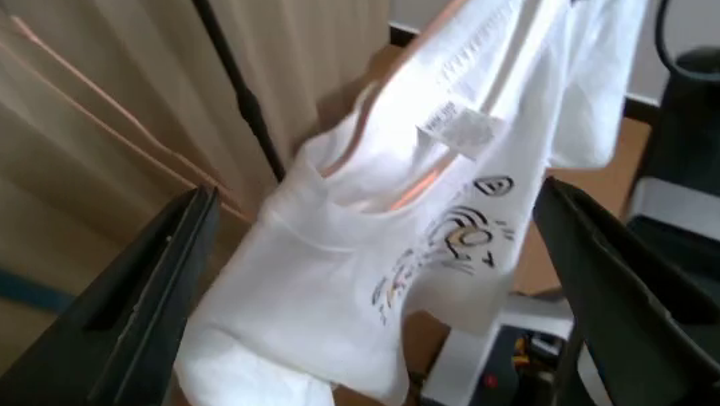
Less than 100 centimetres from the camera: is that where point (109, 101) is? yep
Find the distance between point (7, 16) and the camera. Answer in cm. 49.8
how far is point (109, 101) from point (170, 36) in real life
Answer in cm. 15.9
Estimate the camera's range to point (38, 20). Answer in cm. 53.1
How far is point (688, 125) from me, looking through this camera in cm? 52.4
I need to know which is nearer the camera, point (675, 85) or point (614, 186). point (675, 85)
